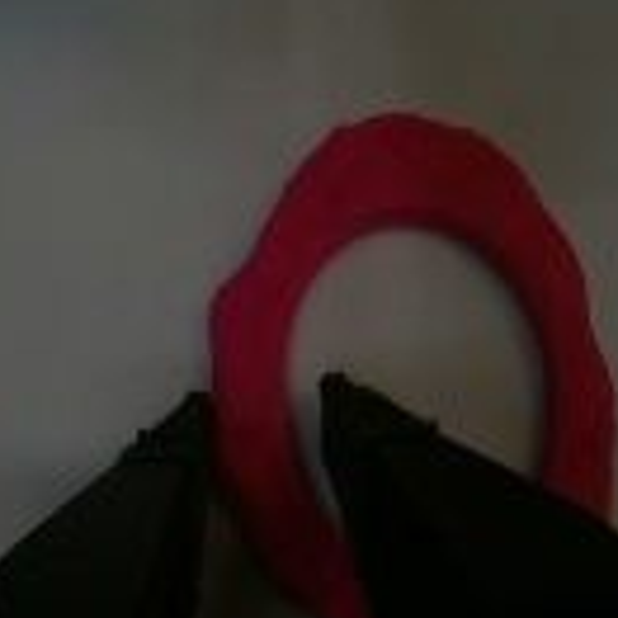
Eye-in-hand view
What is the distance between the camera and point (464, 35)? A rough figure will do. Say it as you would aloud.
Answer:
sixteen centimetres
I want to know how far point (120, 309) is from point (266, 526). A rough figure will do. Say it as you would aloud.
Answer:
four centimetres
between point (162, 464) and point (205, 224) which is further from camera
Answer:
point (205, 224)
From the camera's point of view, is point (120, 309) more than 20 centimetres away?
Answer:
no
